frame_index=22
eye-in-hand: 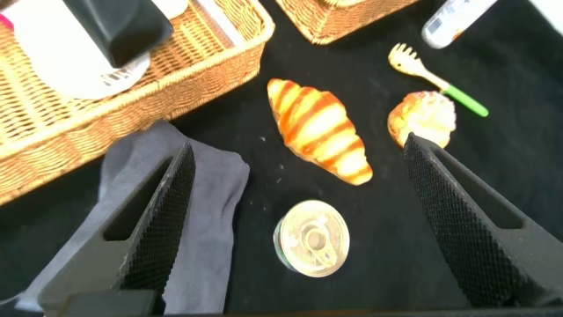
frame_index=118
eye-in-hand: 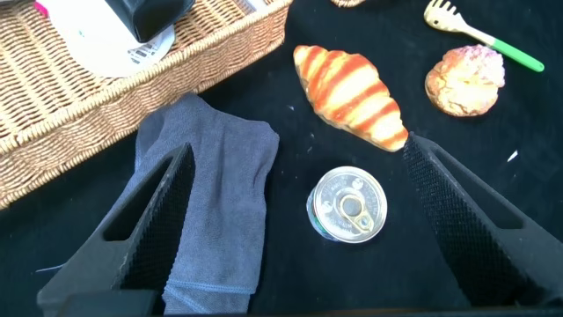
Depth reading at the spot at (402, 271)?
Looks like 26.8 cm.
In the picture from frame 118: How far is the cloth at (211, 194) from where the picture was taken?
Estimated at 24.7 cm.
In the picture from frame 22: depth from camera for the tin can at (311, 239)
Maybe 25.6 cm.
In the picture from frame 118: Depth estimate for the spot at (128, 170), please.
26.3 cm, roughly.
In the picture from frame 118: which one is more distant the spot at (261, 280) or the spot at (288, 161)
The spot at (288, 161) lies farther out.
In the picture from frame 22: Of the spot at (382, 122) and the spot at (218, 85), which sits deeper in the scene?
The spot at (382, 122) sits farther back.
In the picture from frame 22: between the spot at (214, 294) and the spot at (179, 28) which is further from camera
Farther: the spot at (179, 28)
